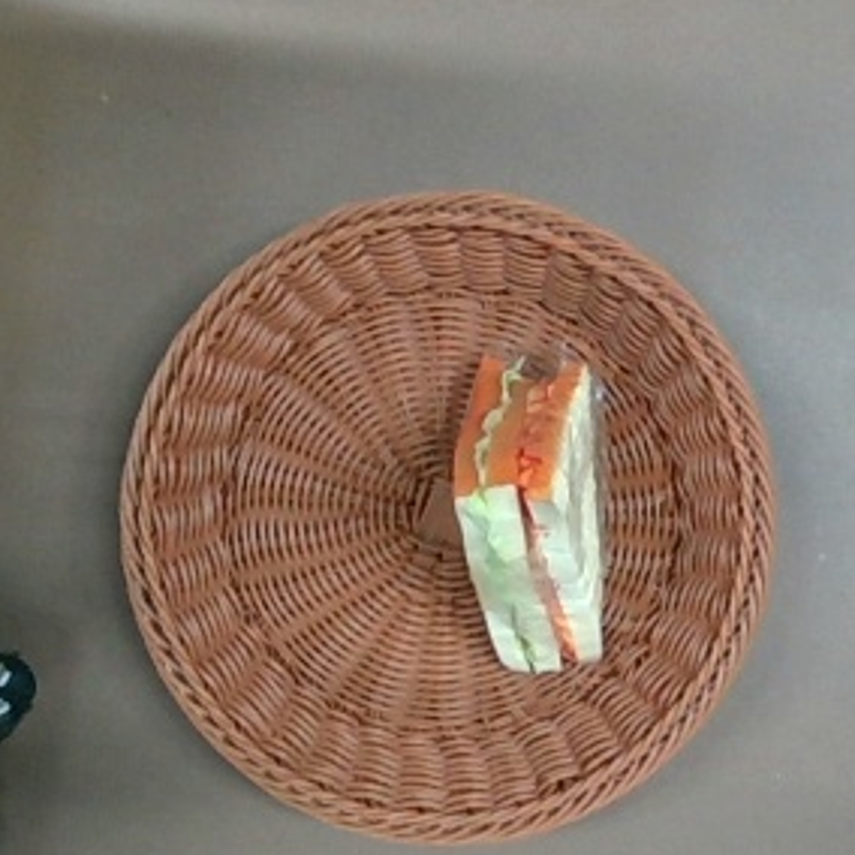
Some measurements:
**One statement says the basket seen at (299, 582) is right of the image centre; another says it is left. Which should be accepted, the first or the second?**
The second.

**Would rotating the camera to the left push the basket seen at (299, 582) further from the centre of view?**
No.

